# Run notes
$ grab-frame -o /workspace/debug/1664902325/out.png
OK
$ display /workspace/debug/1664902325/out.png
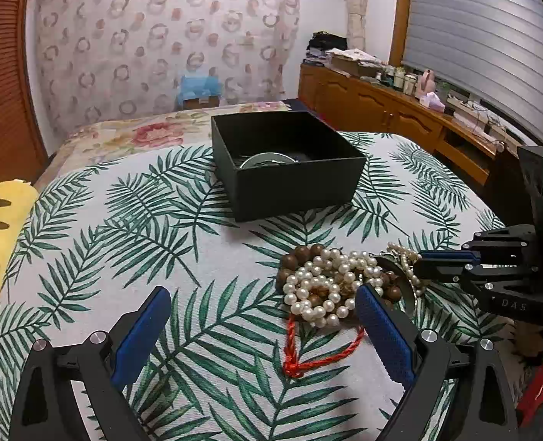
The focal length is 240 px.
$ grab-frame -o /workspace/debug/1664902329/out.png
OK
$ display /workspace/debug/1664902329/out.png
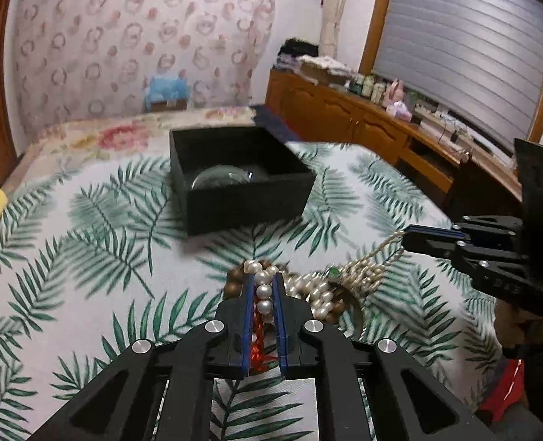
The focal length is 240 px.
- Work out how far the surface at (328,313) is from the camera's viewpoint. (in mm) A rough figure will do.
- 164 millimetres
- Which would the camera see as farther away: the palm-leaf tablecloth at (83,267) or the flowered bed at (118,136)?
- the flowered bed
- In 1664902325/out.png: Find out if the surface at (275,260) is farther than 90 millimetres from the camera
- yes
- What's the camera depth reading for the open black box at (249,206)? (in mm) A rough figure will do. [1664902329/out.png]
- 215 millimetres
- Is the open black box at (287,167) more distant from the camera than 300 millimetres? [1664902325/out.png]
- no
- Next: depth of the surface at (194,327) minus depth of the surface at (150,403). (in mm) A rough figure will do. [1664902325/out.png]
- 43 millimetres
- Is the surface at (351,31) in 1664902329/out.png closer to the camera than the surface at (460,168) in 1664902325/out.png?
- no
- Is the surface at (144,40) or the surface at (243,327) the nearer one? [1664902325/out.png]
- the surface at (243,327)
